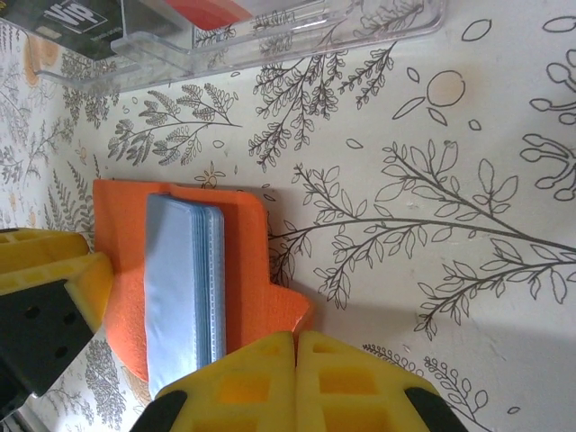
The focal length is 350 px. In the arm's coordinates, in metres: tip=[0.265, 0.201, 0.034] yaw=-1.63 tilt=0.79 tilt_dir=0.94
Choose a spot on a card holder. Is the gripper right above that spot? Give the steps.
Card holder: pixel (184, 279)
Where the gripper would land: (341, 325)
Gap right in the image ≈ -0.047 m
Gap up in the image ≈ 0.013 m
Image right, in the arm's axes = (cos(yaw), sin(yaw)) = (cos(-1.63), sin(-1.63)) = (-0.059, -0.998)
Image up, in the arm's axes = (-sin(yaw), cos(yaw)) = (0.998, -0.059)
Move = gap right · image right + gap up · image up = -0.047 · (-0.059, -0.998) + 0.013 · (0.998, -0.059) = (0.016, 0.046) m
New position = tip + move = (0.265, 0.201) + (0.016, 0.046) = (0.281, 0.247) m
Distance to move = √(0.016² + 0.046²) = 0.049 m
Lined up (within 0.02 m)? 0.049 ≥ 0.02, so no
